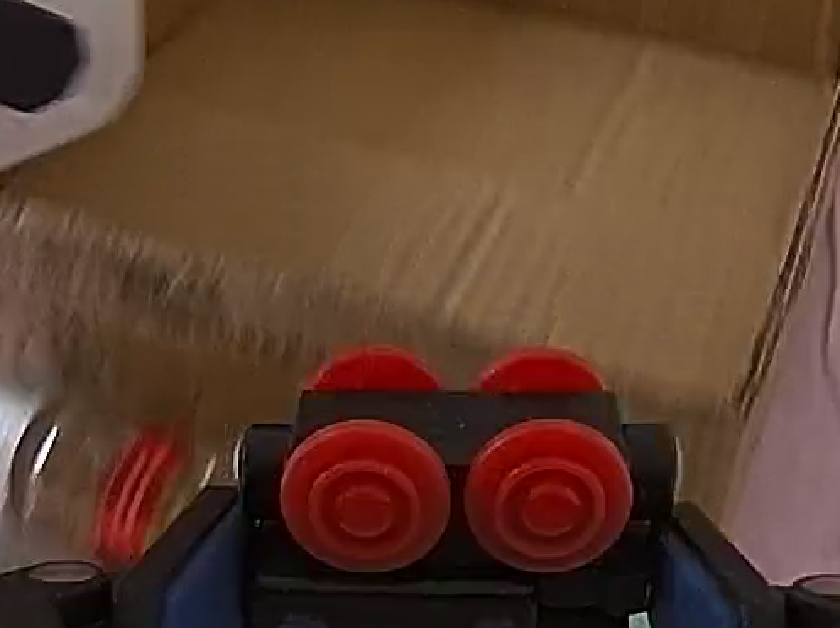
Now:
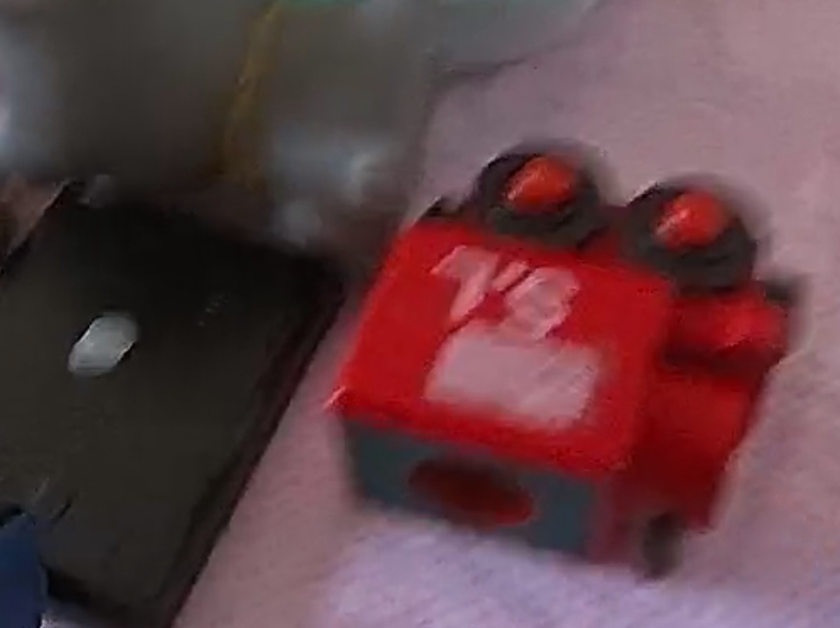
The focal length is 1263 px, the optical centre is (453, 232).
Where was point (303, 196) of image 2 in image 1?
out of view
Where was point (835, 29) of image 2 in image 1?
out of view
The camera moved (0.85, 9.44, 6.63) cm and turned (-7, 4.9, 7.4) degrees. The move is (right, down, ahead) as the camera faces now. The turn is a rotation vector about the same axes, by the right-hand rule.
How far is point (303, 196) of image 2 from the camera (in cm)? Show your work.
In image 1: out of view, so can't triangulate
Depth by eye ≈ 17.1 cm
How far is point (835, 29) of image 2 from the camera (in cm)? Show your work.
In image 1: out of view, so can't triangulate
Depth by eye ≈ 23.1 cm
